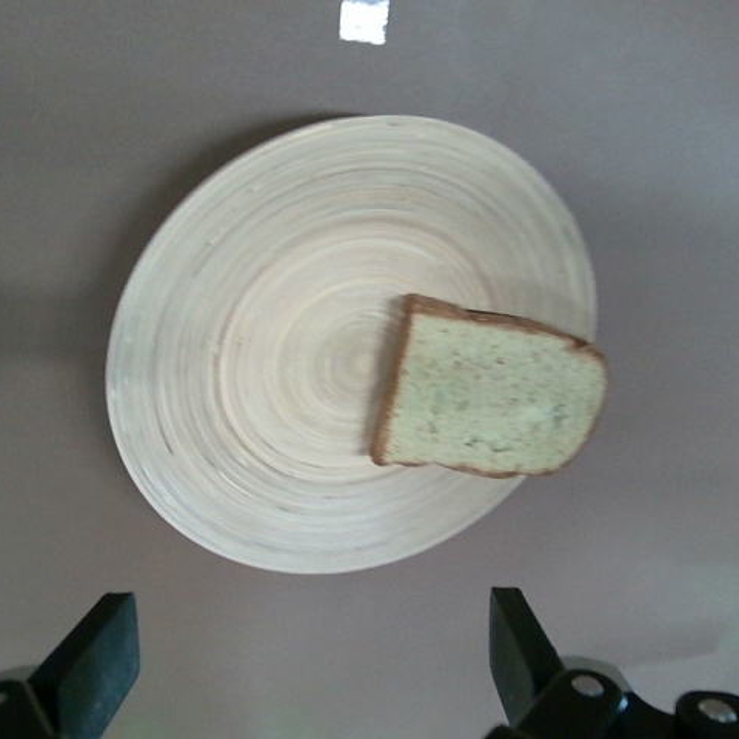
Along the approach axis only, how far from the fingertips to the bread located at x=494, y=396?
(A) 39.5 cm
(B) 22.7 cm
B
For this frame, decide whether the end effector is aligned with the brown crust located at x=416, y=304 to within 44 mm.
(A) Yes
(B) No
B
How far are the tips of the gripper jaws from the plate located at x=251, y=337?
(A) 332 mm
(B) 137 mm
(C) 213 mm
C
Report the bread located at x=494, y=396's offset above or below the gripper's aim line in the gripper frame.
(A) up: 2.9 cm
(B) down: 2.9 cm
A
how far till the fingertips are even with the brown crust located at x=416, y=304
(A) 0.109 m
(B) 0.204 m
B
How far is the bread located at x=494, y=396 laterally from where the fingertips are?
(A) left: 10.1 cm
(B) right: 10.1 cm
B
